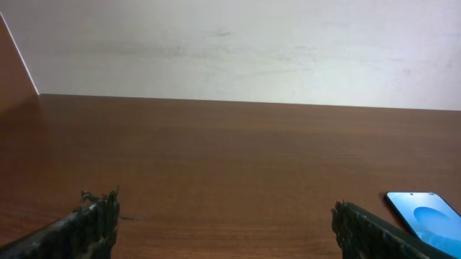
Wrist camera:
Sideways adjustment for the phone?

Right: 254mm

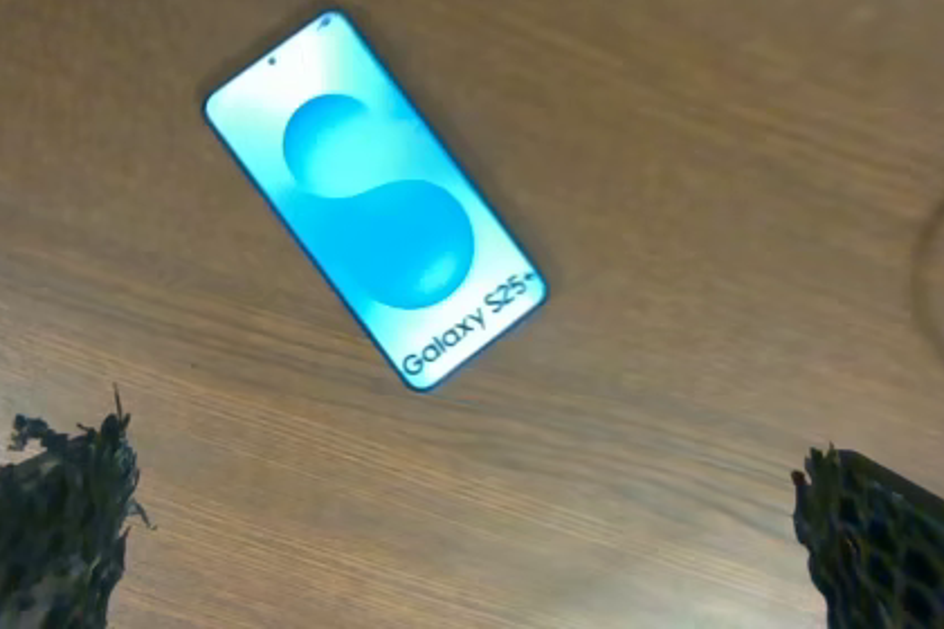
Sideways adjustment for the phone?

Left: 38mm

